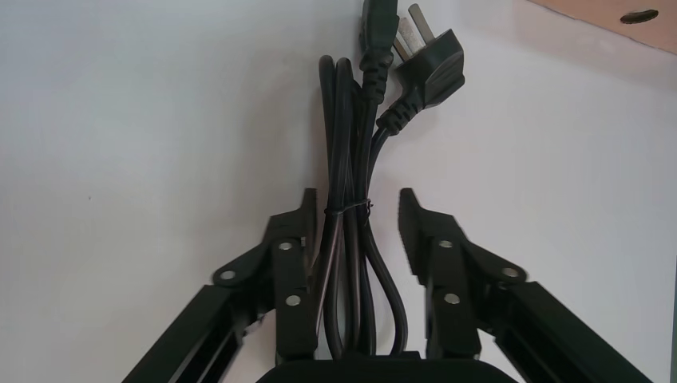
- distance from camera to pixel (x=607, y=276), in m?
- 0.251 metres
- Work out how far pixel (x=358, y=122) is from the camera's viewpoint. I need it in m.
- 0.165 metres
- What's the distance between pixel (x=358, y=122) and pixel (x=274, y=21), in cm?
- 6.4 centimetres
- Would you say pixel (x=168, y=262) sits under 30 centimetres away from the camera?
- Yes
